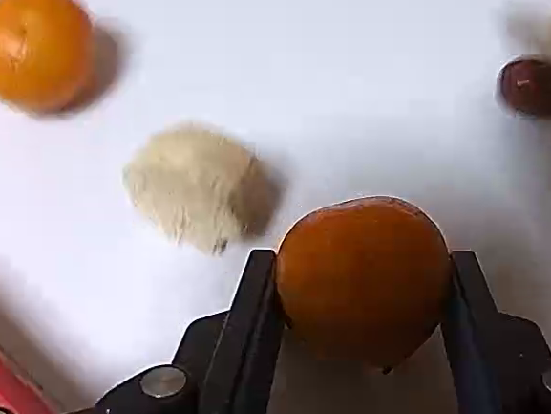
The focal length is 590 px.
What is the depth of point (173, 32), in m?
0.170
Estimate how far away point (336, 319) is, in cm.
9.9
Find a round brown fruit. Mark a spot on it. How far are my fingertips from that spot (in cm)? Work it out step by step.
Where the fingertips would meet: at (350, 273), depth ≈ 13.1 cm
Round brown fruit: at (360, 272), depth ≈ 10.0 cm
Ahead = object depth - fingertip depth = 10.0 - 13.1 = -3.1 cm
Right of the fingertips ≈ 0.2 cm
Down from the fingertips ≈ -0.9 cm
Distance = sqrt(ahead^2 + right^2 + down^2) = sqrt((-3.1)^2 + 0.2^2 + (-0.9)^2) = 3.2 cm
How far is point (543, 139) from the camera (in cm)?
16.9
